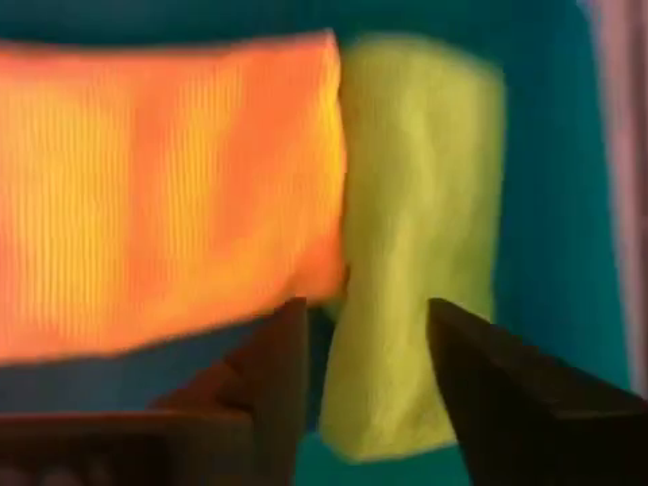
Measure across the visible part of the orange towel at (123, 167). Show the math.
Real size ≈ 10.2 cm
Endpoints: (122, 53), (127, 349)
Size in pixels = √((127 - 122)² + (349 - 53)²) = 296 px
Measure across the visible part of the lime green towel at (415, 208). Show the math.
Real size ≈ 15.8 cm
Endpoints: (401, 455), (426, 40)
Size in pixels = √((426 - 401)² + (455 - 40)²) = 416 px
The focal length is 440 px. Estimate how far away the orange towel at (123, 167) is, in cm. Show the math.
Distance from the camera = focal length × real size / size in pixels = 440 × 10.2 / 296 = 15.2 cm
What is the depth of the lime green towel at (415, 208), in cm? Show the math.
Distance from the camera = focal length × real size / size in pixels = 440 × 15.8 / 416 = 16.7 cm
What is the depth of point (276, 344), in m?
0.077
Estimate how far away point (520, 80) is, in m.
0.180
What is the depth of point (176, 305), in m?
0.153
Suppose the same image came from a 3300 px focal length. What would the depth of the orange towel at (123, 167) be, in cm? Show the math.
Distance from the camera = focal length × real size / size in pixels = 3300 × 10.2 / 296 = 113.7 cm
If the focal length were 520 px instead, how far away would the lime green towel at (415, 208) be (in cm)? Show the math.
Distance from the camera = focal length × real size / size in pixels = 520 × 15.8 / 416 = 19.8 cm
